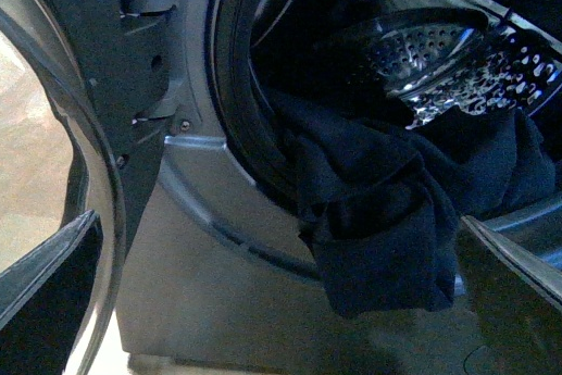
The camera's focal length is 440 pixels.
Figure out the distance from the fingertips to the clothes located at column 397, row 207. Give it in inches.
It's 12 inches.
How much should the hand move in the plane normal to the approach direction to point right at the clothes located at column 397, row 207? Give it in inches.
It's 5 inches right and 6 inches down.
